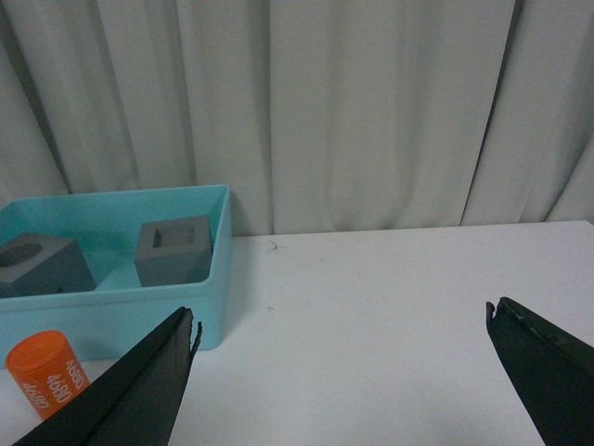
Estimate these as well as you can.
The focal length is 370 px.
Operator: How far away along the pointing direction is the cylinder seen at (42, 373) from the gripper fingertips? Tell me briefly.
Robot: Around 5.1 inches forward.
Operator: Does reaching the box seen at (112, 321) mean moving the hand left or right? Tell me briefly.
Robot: Left.
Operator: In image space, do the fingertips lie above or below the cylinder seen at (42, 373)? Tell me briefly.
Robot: In the frame, the fingertips are above the cylinder seen at (42, 373).
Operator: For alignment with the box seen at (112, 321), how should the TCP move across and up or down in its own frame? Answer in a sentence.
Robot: Shift 7.7 inches to the left and 7.8 inches down.
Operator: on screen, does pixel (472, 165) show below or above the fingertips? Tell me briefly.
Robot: Pixel (472, 165) appears above the fingertips in the picture.
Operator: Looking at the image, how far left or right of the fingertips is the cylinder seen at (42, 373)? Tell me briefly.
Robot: Estimate: 8.8 inches to the left.
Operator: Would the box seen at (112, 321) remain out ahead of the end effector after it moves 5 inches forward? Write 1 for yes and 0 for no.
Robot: 1
